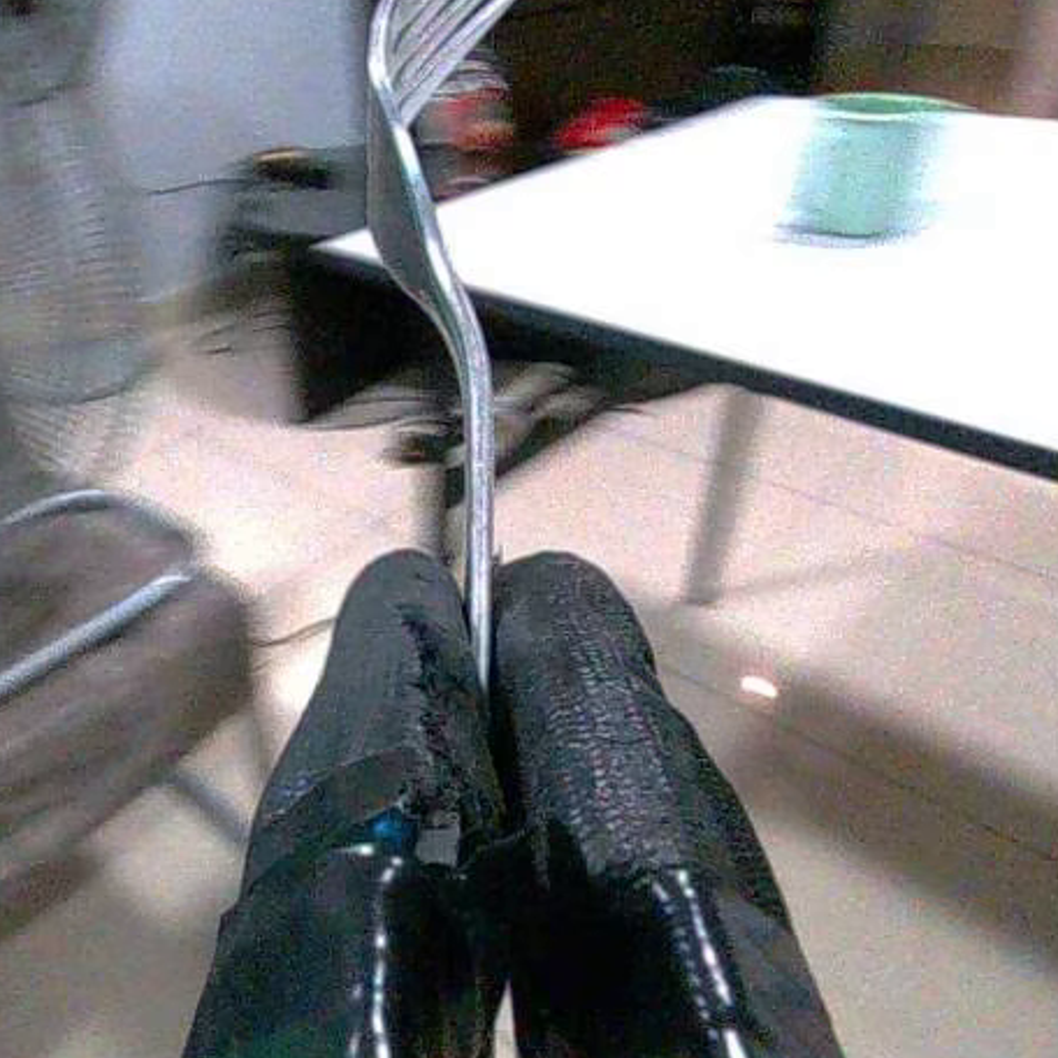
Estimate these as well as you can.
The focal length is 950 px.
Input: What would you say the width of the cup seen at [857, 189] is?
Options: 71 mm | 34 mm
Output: 71 mm
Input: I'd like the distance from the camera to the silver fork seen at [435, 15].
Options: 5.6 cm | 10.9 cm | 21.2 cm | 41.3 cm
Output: 10.9 cm
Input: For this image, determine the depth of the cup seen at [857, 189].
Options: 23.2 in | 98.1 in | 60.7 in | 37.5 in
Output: 23.2 in
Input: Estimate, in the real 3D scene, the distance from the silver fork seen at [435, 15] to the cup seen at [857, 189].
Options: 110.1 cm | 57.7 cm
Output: 57.7 cm
